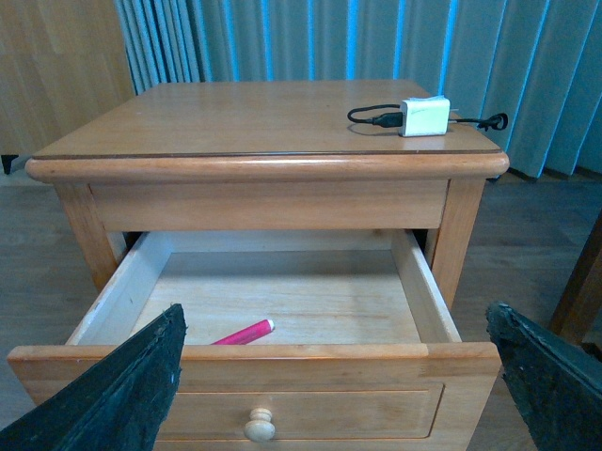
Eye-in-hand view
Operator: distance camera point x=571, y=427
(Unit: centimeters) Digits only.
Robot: 7.3
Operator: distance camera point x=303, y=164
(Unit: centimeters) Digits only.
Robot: 37.1
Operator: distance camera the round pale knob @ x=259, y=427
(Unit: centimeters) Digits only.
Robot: 29.1
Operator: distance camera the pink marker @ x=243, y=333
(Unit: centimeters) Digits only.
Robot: 41.9
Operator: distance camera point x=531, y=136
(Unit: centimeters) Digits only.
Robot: 161.4
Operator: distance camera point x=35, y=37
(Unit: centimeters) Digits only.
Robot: 138.3
